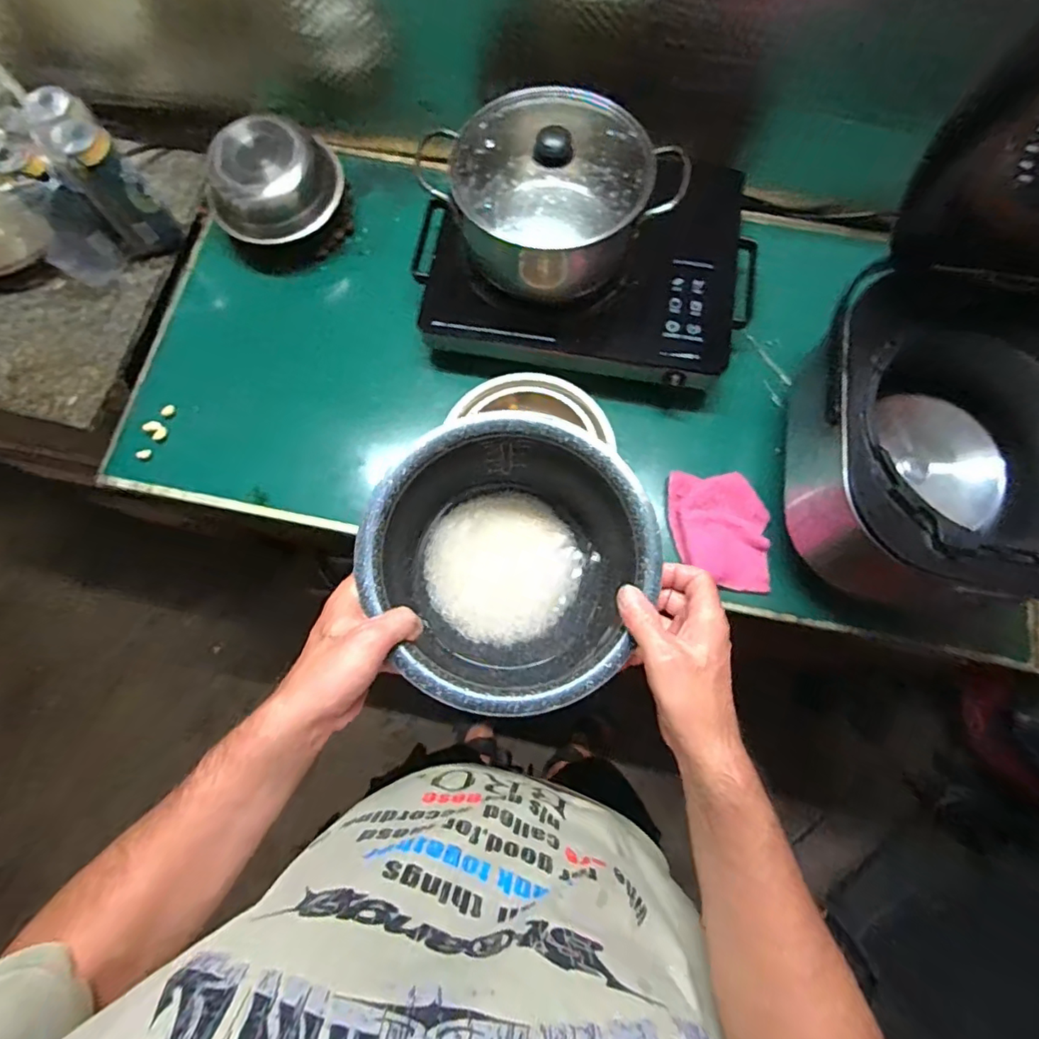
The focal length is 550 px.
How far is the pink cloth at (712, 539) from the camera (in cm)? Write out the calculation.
Endpoints: (731, 472), (731, 591)
Actual size ≈ 14.7 cm
Size in the image = 591 - 472 = 119 px
Distance = focal length * actual size / size in the image = 550 * 14.7 / 119 = 67.9 cm
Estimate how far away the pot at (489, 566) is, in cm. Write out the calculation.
Endpoints: (352, 564), (663, 564)
Actual size ≈ 26.9 cm
Size in the image = 663 - 352 = 311 px
Distance = focal length * actual size / size in the image = 550 * 26.9 / 311 = 47.6 cm
